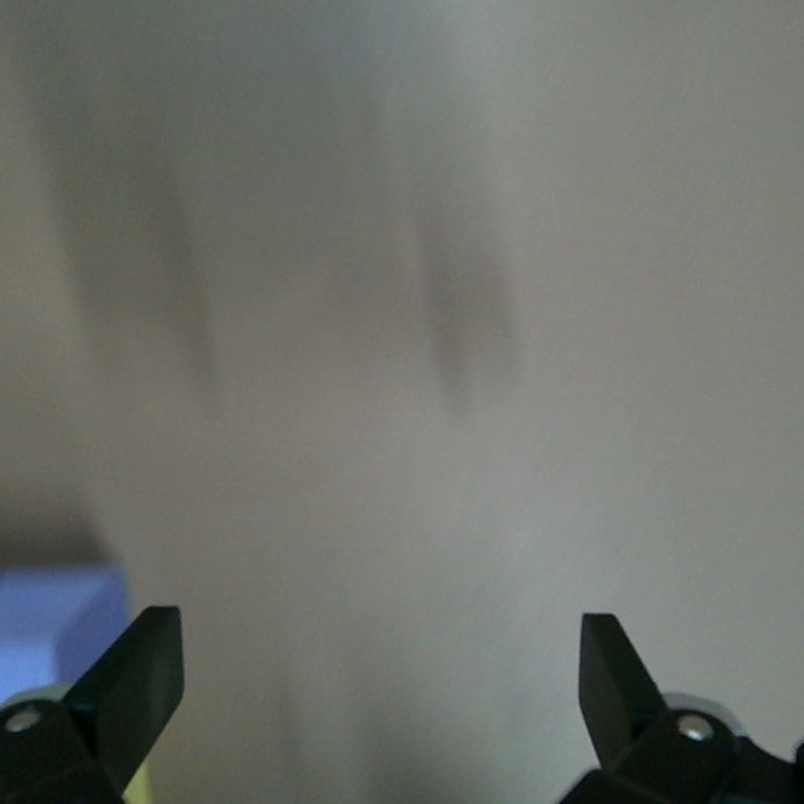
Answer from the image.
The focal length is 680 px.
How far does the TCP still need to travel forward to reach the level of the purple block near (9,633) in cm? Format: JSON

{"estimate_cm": 5.7}

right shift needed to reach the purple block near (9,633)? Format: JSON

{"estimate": false}

